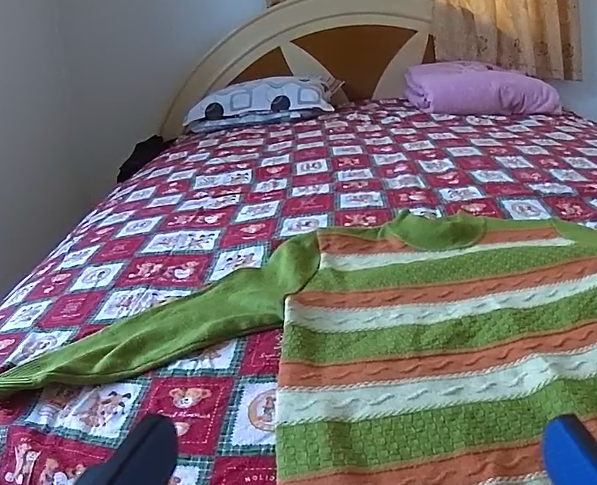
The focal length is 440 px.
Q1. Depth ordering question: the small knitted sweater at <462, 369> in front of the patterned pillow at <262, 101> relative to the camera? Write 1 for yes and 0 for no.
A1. 1

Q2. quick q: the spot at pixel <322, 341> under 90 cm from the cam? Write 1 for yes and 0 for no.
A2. 1

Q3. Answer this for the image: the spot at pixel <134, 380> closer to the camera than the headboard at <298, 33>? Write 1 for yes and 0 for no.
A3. 1

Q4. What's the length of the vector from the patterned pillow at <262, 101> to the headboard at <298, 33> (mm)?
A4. The distance is about 427 mm.

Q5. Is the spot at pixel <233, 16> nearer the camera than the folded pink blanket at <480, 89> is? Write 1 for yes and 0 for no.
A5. 0

